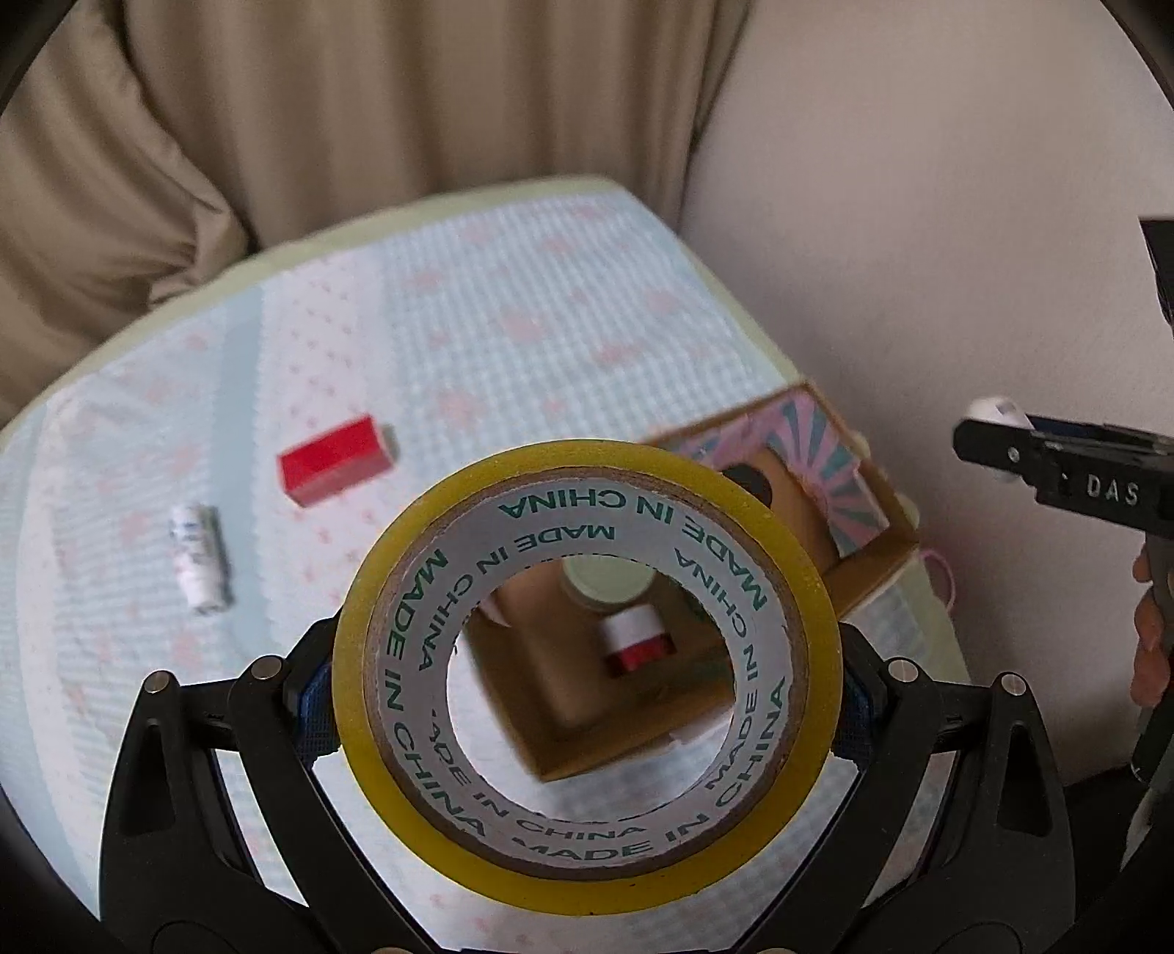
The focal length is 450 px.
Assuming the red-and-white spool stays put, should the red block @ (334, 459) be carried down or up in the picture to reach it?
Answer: down
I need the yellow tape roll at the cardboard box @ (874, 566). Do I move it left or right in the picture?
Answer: right
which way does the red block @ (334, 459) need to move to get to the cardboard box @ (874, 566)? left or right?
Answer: right
